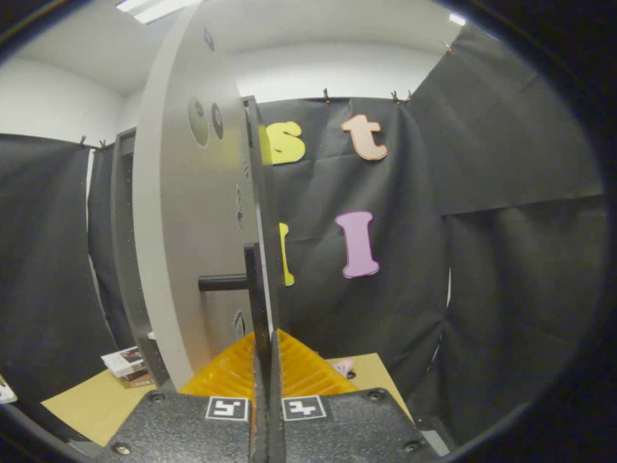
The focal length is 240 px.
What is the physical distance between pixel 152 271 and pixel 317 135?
1.071 metres

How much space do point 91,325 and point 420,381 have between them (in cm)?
184.3

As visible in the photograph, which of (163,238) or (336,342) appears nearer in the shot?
(163,238)

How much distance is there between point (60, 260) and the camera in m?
0.658

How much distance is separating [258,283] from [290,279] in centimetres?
89.1

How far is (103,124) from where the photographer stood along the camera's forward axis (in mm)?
1167

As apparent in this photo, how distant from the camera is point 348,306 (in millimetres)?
989

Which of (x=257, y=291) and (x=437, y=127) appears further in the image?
(x=437, y=127)

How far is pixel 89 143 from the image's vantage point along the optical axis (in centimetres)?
86.0

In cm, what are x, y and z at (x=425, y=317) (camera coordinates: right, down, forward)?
(59.1, 45.2, 97.3)

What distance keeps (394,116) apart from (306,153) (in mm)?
528

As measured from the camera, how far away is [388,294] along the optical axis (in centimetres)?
99.0

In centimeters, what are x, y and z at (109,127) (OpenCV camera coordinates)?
(-154.7, -106.1, 122.9)

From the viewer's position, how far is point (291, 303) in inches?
38.60

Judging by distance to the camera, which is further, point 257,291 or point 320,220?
point 320,220

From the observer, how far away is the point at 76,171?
2.587 ft

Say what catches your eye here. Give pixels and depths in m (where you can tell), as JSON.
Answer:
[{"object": "shoe cabinet door", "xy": [187, 217]}, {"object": "short black post", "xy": [221, 283], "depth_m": 0.122}]

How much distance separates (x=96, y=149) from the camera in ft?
3.010
